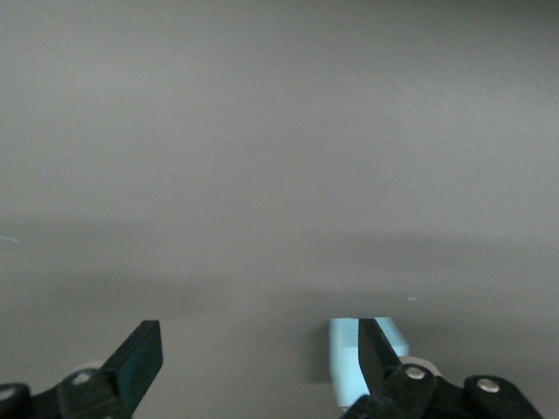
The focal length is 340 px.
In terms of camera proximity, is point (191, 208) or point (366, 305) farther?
point (366, 305)

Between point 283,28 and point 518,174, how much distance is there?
28.2 centimetres

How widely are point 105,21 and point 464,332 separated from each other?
0.491m

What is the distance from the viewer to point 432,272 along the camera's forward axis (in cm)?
36.5

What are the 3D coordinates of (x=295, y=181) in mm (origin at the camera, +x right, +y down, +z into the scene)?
(14, -33, 346)

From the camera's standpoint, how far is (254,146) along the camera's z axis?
339 millimetres

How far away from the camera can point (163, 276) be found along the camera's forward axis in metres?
0.357

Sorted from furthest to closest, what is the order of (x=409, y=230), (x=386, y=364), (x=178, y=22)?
(x=409, y=230), (x=178, y=22), (x=386, y=364)

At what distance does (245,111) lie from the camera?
333 mm

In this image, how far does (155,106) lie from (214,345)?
258 millimetres

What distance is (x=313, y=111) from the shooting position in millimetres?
335

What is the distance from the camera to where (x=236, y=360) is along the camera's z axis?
374mm

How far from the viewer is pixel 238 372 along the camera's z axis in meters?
0.376

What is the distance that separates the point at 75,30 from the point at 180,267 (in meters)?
0.250

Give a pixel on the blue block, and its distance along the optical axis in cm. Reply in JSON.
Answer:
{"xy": [348, 360], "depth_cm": 33.0}

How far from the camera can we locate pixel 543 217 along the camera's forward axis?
359mm

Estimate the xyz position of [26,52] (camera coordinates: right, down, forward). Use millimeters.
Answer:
(-243, -153, 319)

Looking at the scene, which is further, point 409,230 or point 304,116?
point 409,230
